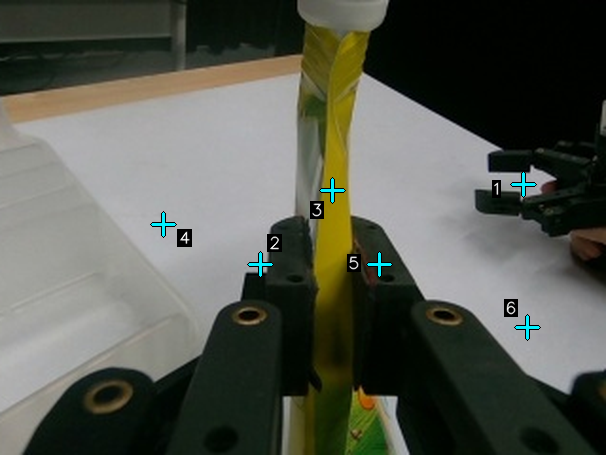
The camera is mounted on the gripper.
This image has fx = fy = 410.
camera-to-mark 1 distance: 51.4 centimetres
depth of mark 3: 9.3 centimetres
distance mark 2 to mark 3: 23.6 centimetres
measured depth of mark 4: 33.1 centimetres
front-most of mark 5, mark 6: Mark 5
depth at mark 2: 32.3 centimetres
